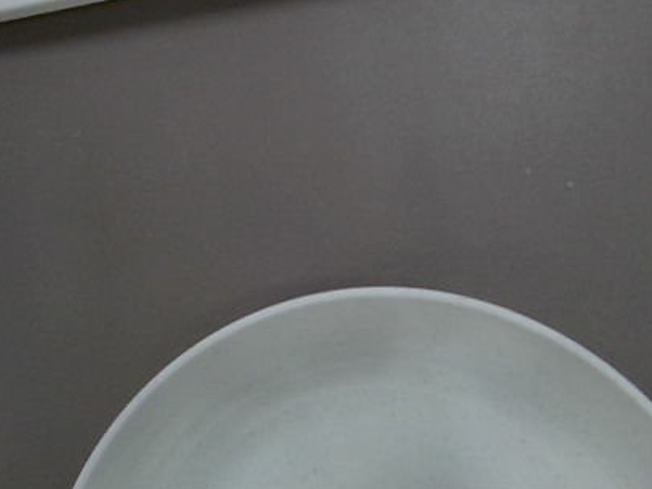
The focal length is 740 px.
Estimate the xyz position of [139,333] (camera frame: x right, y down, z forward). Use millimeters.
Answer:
(-65, 31, 253)

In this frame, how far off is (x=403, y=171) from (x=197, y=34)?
9.7 centimetres

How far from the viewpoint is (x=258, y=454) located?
0.755 ft

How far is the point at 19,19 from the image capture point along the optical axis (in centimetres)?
29.4

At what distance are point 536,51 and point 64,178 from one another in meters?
0.18

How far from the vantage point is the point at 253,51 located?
281 mm

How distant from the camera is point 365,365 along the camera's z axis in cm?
23.2

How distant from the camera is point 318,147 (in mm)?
268

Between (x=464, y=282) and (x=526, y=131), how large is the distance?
0.06 metres

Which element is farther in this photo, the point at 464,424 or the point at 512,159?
the point at 512,159

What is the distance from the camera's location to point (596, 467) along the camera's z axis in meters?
0.22

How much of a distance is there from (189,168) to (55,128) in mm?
56

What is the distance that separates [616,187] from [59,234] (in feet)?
0.64

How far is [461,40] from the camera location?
0.28 m

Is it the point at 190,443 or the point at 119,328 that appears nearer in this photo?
the point at 190,443

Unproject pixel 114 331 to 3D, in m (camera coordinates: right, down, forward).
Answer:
(-0.074, 0.030, 0.254)

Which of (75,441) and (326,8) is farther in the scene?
(326,8)

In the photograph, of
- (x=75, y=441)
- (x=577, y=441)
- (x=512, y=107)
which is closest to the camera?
(x=577, y=441)

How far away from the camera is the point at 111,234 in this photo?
0.26m

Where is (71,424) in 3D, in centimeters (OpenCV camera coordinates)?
(-8.7, 6.1, 24.5)

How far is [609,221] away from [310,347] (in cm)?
10.9

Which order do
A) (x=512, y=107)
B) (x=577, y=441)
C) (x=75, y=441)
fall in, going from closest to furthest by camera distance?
(x=577, y=441), (x=75, y=441), (x=512, y=107)

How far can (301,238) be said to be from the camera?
0.26 meters
